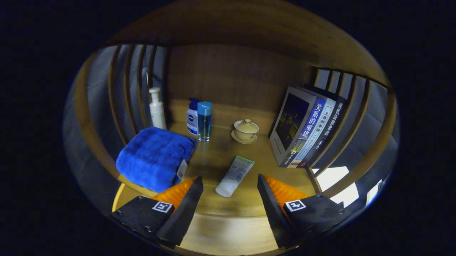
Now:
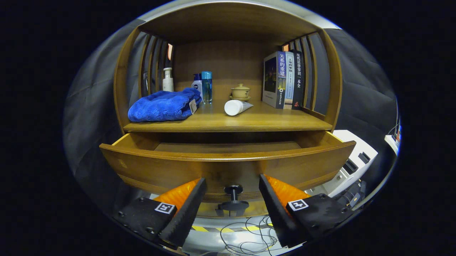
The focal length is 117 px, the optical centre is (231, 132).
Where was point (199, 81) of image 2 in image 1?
[195, 113]
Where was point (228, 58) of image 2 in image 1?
[240, 77]
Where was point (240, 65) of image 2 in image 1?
[254, 90]
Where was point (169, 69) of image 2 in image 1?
[157, 91]
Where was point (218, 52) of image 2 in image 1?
[228, 64]
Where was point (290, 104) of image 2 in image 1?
[297, 163]
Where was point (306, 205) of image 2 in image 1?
on the gripper
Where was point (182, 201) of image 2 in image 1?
on the gripper
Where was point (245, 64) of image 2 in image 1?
[261, 89]
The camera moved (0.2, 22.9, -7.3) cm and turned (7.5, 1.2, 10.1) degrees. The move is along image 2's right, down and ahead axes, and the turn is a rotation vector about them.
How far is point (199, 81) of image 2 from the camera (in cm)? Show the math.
Match in image 1: (195, 113)
Lens distortion: too large to triangulate
Estimated depth ≈ 40.5 cm
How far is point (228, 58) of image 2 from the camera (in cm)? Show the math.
Match in image 1: (240, 77)
Lens distortion: too large to triangulate
Estimated depth ≈ 43.5 cm
